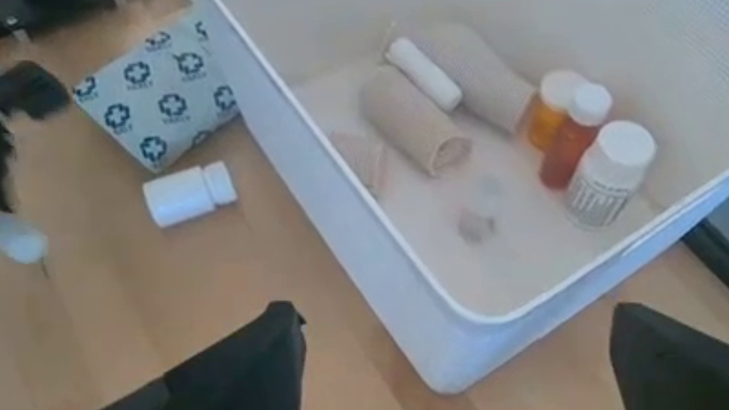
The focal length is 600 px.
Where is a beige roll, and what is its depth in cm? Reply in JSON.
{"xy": [416, 126], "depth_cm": 53.0}
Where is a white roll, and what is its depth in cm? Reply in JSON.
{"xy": [194, 190], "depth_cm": 49.6}
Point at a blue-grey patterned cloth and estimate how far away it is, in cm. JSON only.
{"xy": [157, 97], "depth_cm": 53.4}
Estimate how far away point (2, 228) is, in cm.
42.8
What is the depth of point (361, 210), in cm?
30.5
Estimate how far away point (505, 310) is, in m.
0.483
